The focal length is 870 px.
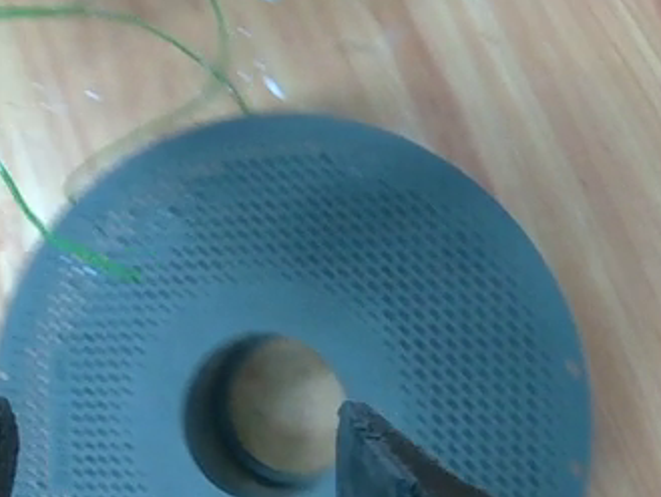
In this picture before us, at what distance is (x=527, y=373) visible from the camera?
0.881 feet

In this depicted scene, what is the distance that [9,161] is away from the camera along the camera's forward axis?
370mm

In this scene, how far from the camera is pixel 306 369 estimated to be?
34.3 cm

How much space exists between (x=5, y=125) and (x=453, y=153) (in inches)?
7.59

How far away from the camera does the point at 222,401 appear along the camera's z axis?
333 millimetres

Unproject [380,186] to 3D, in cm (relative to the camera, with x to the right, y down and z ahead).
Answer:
(1.5, -1.9, 28.0)

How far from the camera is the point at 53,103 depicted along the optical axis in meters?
0.370

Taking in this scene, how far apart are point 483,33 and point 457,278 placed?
11.9 centimetres

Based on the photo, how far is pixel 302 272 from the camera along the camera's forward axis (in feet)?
0.920

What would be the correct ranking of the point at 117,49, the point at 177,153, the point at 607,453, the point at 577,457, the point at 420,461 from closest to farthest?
the point at 420,461, the point at 577,457, the point at 177,153, the point at 607,453, the point at 117,49

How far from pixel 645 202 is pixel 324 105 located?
125 mm

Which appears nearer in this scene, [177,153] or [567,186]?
[177,153]

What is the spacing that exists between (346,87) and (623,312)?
13.5 centimetres

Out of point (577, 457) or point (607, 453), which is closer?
point (577, 457)

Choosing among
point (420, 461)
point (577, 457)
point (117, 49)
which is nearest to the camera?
point (420, 461)

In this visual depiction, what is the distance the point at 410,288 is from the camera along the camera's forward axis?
275mm

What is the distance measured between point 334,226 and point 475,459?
8.4 centimetres

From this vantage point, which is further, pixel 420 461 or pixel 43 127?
pixel 43 127

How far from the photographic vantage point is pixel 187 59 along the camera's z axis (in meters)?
0.363

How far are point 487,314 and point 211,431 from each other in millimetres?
111

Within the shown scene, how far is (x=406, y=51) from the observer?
0.351 meters

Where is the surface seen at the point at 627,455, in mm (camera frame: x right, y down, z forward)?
(106, 76, 325)

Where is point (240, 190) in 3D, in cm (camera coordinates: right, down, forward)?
(-3.1, -1.9, 28.6)
